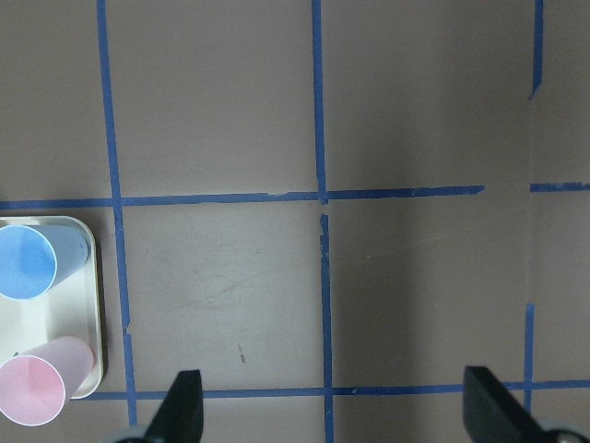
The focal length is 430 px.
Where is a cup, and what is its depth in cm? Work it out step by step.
Location: (40, 378)
Edge pixels: (32, 349), (59, 412)
Size in pixels = √((59 − 32)² + (412 − 349)²) = 69 px
True size ≈ 7.1 cm
Depth = focal length × true size ÷ size in pixels = 430 × 7.1 ÷ 69 = 44.2 cm
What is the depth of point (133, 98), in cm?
48.6
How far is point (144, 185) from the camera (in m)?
0.50
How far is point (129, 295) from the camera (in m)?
0.51
